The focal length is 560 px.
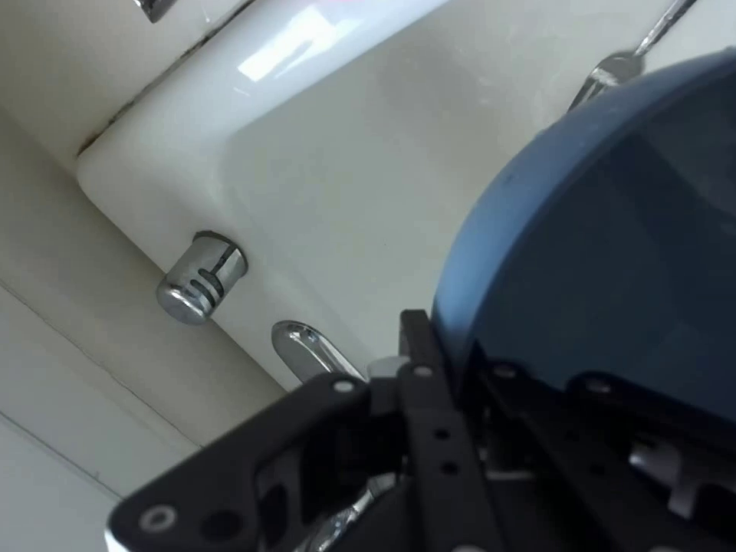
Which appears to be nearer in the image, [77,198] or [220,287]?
[220,287]

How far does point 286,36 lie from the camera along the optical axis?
251 mm

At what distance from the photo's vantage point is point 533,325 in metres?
0.18

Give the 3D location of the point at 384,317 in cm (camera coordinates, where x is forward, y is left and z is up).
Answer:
(47.0, -1.3, -3.5)

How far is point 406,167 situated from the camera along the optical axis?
46.6cm

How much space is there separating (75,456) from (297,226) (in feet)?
0.81

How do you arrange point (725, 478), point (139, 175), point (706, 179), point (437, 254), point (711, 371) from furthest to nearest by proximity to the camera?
1. point (437, 254)
2. point (139, 175)
3. point (711, 371)
4. point (706, 179)
5. point (725, 478)

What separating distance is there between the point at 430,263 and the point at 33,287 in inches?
12.61

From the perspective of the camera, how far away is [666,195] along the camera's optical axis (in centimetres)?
17.1

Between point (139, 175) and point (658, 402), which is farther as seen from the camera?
point (139, 175)

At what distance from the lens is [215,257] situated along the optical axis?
1.265ft

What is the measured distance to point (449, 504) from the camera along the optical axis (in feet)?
0.26

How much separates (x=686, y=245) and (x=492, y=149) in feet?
1.03

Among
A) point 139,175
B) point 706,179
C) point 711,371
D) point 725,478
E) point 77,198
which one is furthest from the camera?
point 77,198

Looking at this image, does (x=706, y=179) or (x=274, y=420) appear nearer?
(x=274, y=420)

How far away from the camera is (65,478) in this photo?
408 millimetres

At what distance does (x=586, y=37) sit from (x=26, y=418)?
0.48 metres

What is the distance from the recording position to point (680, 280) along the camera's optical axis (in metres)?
0.19

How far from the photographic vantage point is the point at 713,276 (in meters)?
0.18

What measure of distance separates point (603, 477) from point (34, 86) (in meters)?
0.41

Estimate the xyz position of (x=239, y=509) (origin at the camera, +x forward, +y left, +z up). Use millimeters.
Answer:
(86, 20, -36)

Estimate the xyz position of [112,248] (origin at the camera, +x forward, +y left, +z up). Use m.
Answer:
(0.445, 0.208, 0.022)

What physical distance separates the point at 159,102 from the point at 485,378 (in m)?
0.27
